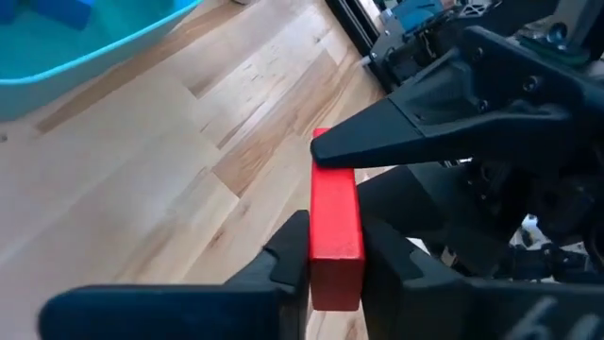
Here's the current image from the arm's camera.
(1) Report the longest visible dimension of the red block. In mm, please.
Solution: 43
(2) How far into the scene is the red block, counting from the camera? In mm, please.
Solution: 84
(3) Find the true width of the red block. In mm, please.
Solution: 15
